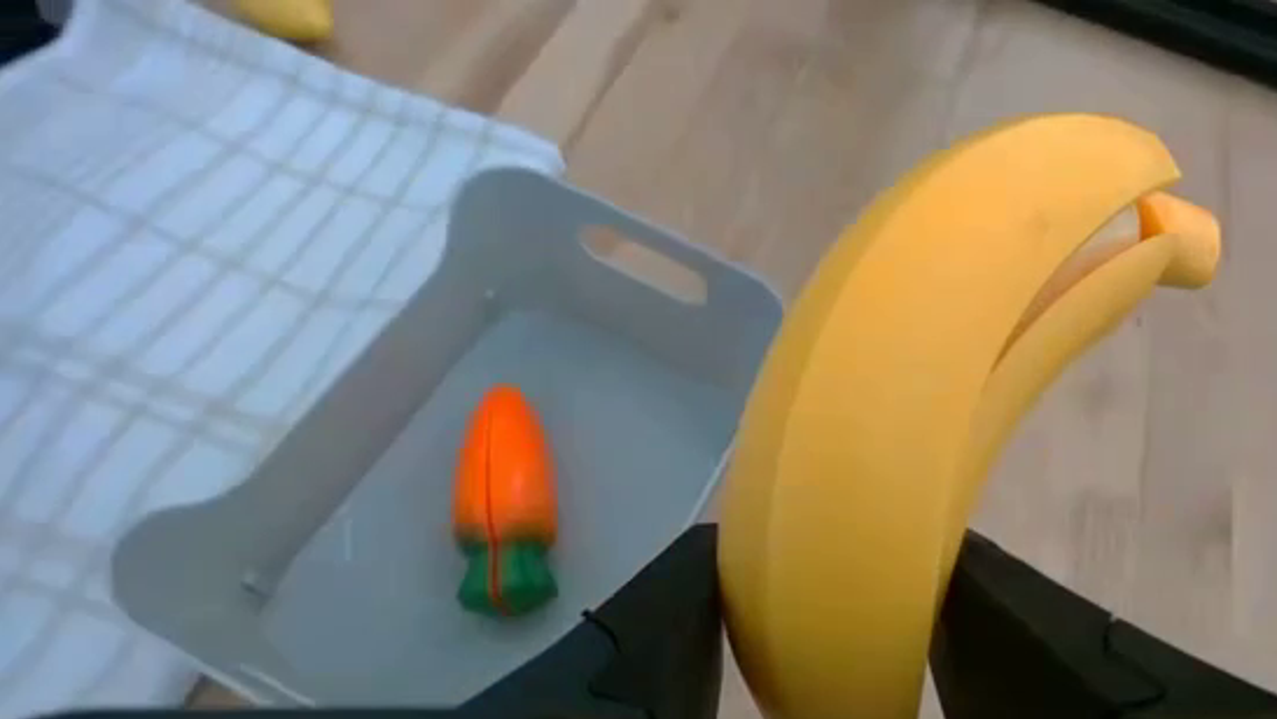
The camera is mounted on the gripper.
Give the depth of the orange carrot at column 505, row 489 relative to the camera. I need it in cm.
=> Roughly 26.9cm.
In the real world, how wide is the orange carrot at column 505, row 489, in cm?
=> Roughly 3.5cm.
